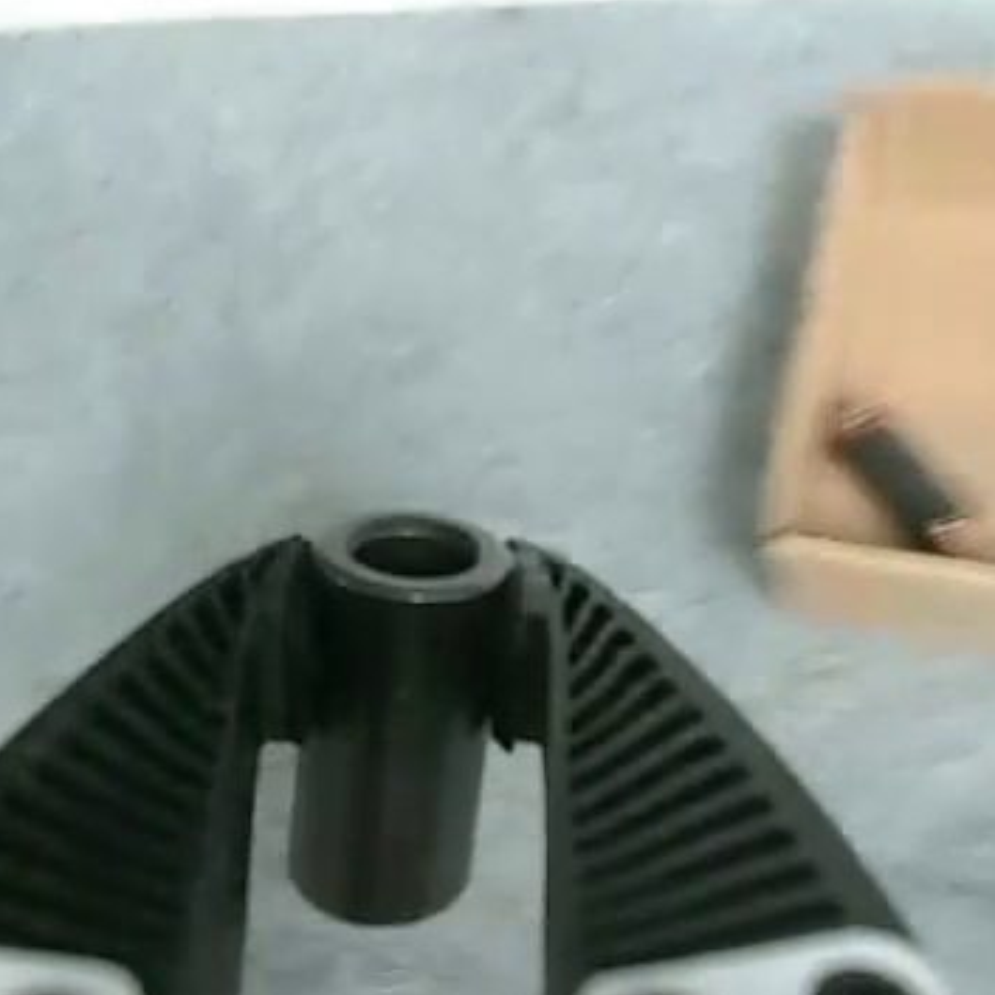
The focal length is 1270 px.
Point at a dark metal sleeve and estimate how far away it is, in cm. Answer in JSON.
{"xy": [410, 593], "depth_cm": 11.3}
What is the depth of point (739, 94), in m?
0.46
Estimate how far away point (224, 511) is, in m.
0.44
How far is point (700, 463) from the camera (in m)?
0.39
